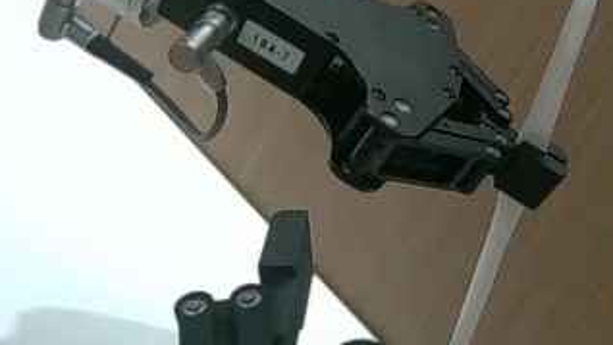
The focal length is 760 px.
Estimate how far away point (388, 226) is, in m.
0.564
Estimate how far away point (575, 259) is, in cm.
48.8
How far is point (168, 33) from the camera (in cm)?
69.7
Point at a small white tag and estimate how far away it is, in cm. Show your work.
Location: (265, 43)
Edges: (241, 30), (299, 64)
Apparent span = sqrt((299 - 241)**2 + (64 - 30)**2) = 67 px
True span ~ 2.1 cm
Distance from the camera = focal length * true span / apparent span = 760 * 2.1 / 67 = 23.8 cm
